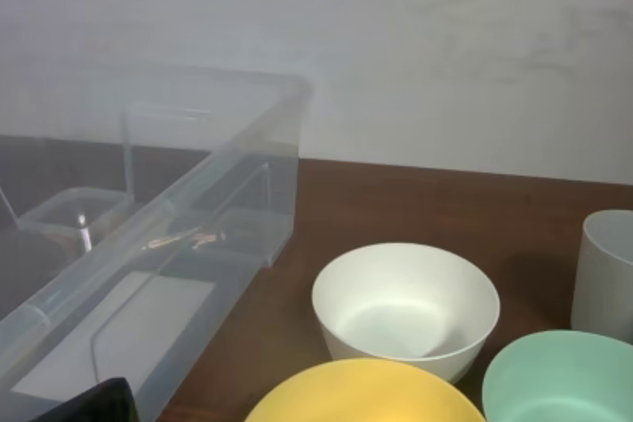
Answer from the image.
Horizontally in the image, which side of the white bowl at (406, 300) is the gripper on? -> left
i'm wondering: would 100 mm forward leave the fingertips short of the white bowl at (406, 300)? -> yes
